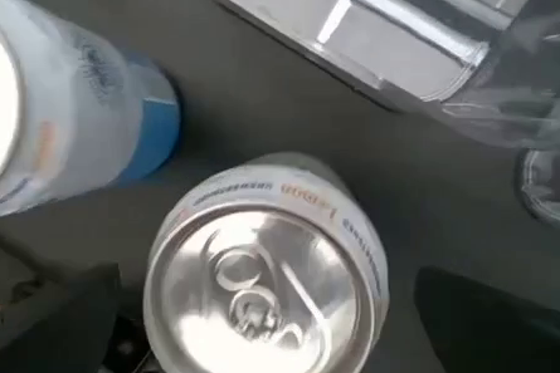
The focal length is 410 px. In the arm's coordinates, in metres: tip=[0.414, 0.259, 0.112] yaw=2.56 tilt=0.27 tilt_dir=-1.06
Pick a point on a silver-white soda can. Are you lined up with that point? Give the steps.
Silver-white soda can: pixel (259, 307)
Going straight down, the gripper lands at: (269, 274)
Gap right in the picture ≈ -0.001 m
Gap up in the picture ≈ -0.003 m
Picture right, in the arm's axes = (cos(yaw), sin(yaw)) = (cos(2.56), sin(2.56)) = (-0.836, 0.549)
Picture up, in the arm's axes = (-sin(yaw), cos(yaw)) = (-0.549, -0.836)
Move = gap right × picture right + gap up × picture up = -0.001 × (-0.836, 0.549) + (-0.003) × (-0.549, -0.836) = (0.002, 0.002) m
Goal = tip + move = (0.414, 0.259) + (0.002, 0.002) = (0.416, 0.261) m
Distance to move = √(0.002² + 0.002²) = 0.003 m
Lined up (within 0.02 m)? 0.003 < 0.02, so yes
